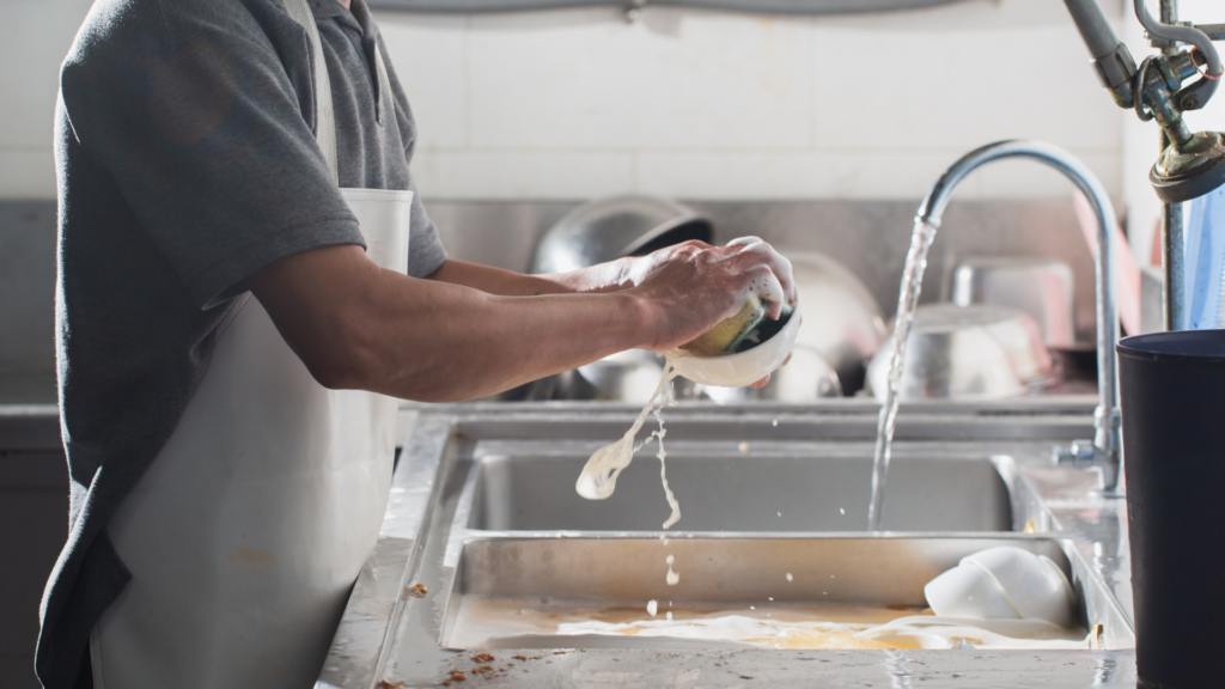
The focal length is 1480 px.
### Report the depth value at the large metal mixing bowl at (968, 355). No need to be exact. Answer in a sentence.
That's 6 feet.

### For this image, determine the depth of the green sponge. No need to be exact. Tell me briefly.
Depth: 4 feet.

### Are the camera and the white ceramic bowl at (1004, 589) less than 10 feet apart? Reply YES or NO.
YES

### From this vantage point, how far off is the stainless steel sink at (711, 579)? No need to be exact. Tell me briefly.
4 feet or so.

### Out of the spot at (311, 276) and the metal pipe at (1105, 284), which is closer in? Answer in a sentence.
The spot at (311, 276) is the nearer one.

